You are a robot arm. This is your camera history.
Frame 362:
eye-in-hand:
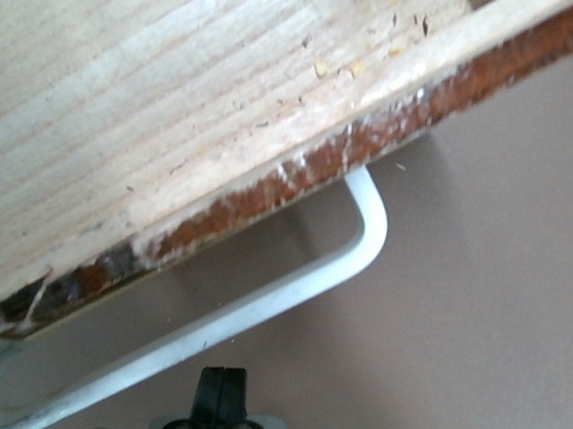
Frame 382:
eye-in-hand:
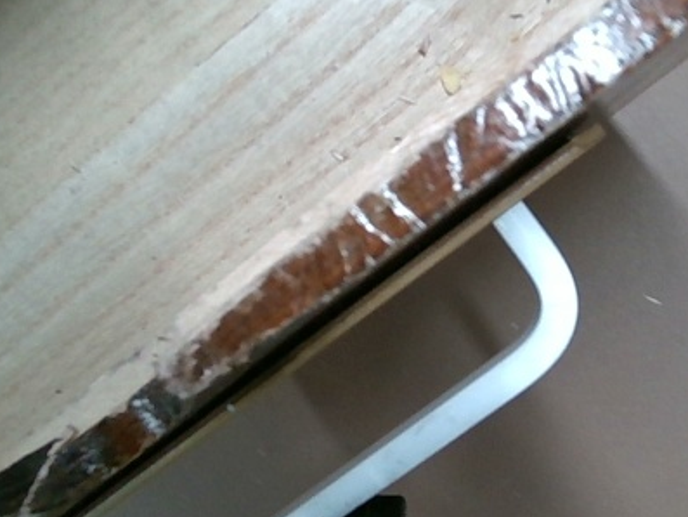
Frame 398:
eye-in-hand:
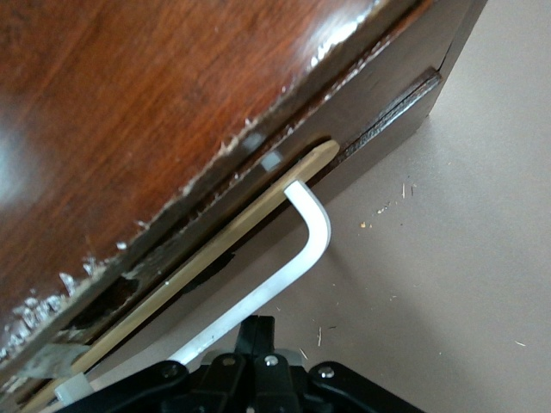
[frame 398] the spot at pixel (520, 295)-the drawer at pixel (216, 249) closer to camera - the drawer at pixel (216, 249)
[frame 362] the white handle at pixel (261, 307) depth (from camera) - 151mm
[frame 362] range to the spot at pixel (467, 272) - 288mm
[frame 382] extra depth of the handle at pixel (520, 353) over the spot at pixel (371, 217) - 39mm
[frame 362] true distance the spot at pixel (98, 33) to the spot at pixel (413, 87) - 123mm
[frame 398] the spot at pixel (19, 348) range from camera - 105mm
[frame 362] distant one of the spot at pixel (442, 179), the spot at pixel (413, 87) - the spot at pixel (442, 179)
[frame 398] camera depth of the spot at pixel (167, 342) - 333mm
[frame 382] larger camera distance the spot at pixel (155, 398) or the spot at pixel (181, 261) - the spot at pixel (181, 261)
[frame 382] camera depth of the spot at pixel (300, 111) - 197mm
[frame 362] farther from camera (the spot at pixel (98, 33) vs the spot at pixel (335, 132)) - the spot at pixel (98, 33)
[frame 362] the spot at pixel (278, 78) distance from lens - 171mm
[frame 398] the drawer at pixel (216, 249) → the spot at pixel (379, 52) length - 95mm
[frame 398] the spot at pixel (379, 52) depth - 83mm
